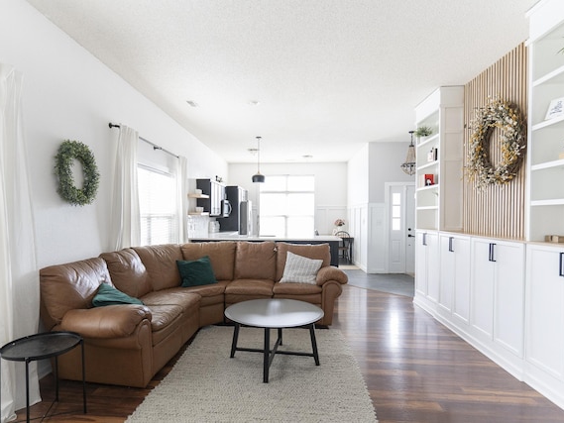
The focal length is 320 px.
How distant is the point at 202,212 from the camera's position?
21.0ft

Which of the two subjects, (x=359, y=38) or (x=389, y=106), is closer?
(x=359, y=38)

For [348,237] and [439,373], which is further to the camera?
[348,237]

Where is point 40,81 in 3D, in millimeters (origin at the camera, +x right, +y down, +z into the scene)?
(-2012, -1080, 2604)

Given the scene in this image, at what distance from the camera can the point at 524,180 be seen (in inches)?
122

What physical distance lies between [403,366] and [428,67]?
316 cm

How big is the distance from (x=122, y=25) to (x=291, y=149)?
220 inches

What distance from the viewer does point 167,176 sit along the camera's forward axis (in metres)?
5.31

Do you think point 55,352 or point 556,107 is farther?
point 556,107

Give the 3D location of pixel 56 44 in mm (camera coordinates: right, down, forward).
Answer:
(-2007, -1494, 2796)

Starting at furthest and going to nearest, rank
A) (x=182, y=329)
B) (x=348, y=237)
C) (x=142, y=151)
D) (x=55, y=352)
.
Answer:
(x=348, y=237) > (x=142, y=151) > (x=182, y=329) > (x=55, y=352)

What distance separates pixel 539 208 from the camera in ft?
9.04

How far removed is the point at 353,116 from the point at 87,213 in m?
4.21

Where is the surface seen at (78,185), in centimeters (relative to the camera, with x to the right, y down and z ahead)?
(-201, -26, 311)

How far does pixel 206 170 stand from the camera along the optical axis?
759 centimetres

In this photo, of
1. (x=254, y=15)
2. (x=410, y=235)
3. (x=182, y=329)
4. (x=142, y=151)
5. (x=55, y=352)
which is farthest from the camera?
(x=410, y=235)

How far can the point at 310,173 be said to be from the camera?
10.1 m

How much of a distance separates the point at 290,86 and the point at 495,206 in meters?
2.76

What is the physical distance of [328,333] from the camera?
373cm

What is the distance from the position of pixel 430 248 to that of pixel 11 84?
4775 millimetres

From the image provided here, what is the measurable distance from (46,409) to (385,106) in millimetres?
5208

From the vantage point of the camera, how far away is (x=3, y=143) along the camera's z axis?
2.09m

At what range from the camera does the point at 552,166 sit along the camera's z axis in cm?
266
